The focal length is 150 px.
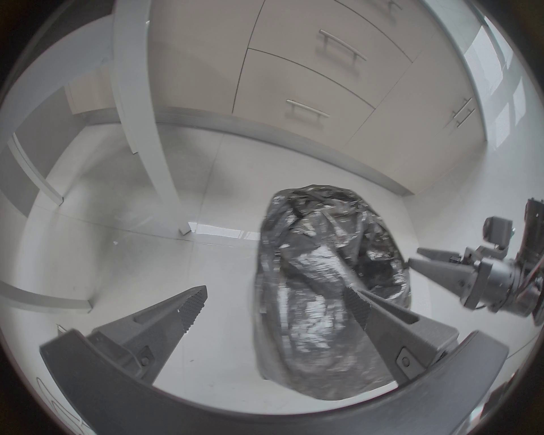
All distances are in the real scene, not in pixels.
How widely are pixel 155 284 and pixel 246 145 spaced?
1.811 ft

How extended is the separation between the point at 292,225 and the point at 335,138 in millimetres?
540

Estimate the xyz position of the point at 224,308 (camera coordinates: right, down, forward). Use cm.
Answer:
(-10.5, 20.3, 28.6)

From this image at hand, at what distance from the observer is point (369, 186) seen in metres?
0.76

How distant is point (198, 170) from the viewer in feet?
1.39

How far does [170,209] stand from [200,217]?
14.1cm

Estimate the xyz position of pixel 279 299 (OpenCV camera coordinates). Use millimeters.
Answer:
(6, 64, 106)

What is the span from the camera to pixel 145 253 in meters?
0.27

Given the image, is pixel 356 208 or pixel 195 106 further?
pixel 195 106

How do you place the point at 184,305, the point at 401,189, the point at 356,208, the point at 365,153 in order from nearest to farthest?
the point at 184,305 → the point at 356,208 → the point at 365,153 → the point at 401,189

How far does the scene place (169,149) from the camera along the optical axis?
42.5 centimetres

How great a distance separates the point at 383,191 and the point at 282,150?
2.395 feet

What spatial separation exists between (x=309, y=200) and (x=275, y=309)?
0.12 metres

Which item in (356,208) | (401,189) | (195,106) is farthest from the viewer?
(401,189)

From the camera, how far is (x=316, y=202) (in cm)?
16.9

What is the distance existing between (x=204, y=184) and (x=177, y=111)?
1.176ft

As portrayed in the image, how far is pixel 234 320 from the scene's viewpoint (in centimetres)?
28.0

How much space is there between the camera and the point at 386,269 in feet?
0.63

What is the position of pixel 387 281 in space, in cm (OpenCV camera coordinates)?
(18.2, 10.1, 18.2)

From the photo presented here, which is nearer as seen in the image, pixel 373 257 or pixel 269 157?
pixel 373 257

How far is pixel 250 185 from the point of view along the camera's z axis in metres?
0.46

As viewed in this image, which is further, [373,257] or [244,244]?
[244,244]

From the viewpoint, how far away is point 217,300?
0.29 meters
